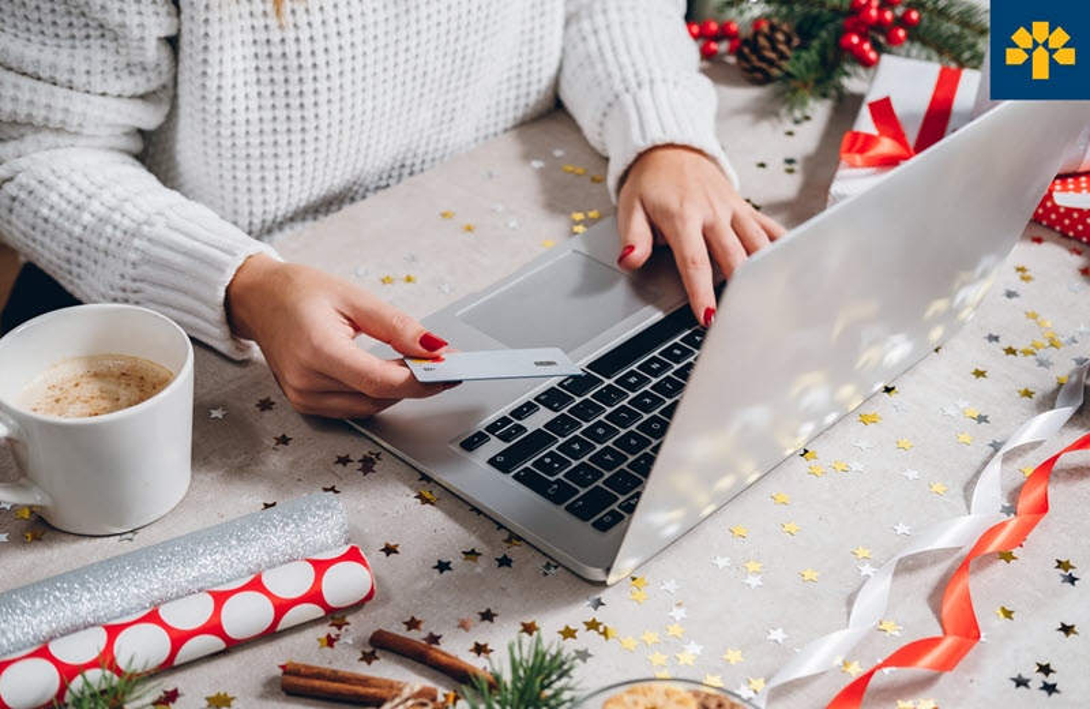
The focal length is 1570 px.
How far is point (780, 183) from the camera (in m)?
1.06
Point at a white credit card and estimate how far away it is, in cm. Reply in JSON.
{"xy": [493, 366], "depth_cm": 80.8}
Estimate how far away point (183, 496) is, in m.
0.81
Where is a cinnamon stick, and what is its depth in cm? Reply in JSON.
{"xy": [429, 657], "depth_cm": 73.8}
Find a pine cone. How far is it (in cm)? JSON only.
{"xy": [766, 52], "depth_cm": 116.0}
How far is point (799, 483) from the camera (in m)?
0.83
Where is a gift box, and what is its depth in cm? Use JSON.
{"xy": [902, 120], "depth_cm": 104.7}
